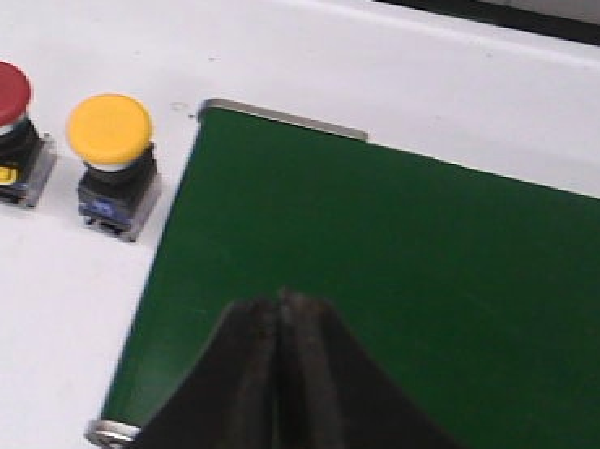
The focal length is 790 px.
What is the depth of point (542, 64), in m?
0.493
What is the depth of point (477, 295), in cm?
33.2
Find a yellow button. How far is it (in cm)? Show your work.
Position in the image: (107, 125)
Endpoints: (67, 130), (151, 130)
Span in the image = 151 - 67 = 84 px
Physical span ≈ 3.7 cm
Depth = focal length * physical span / span in the image = 790 * 3.7 / 84 = 34.8 cm
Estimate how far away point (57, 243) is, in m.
0.405
